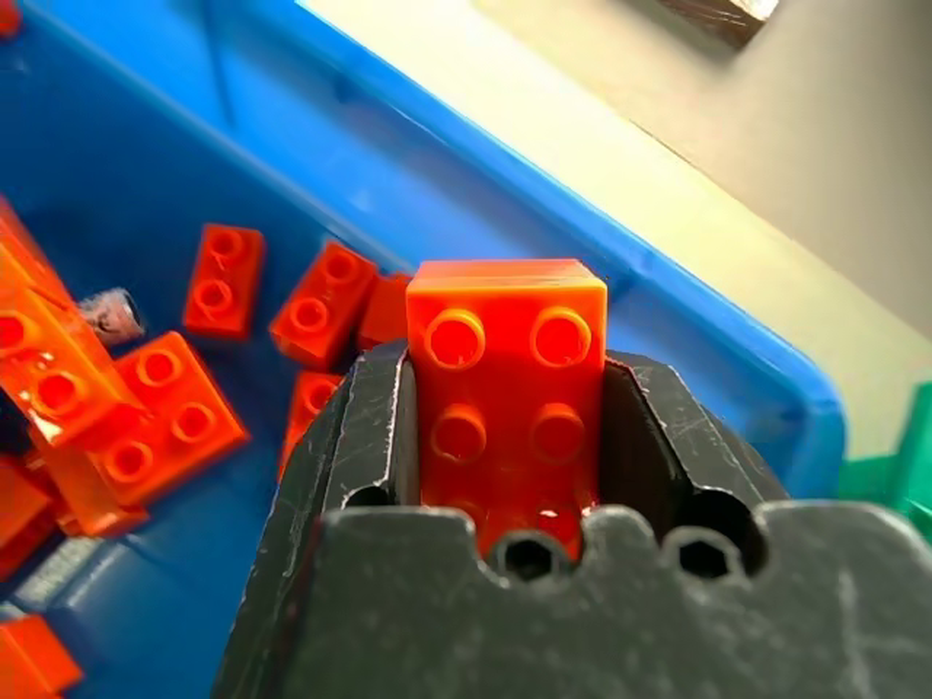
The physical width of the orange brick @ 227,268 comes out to 1.7 cm.
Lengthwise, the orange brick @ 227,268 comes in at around 3.2 cm.
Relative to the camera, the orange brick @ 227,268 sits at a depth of 16.2 cm.
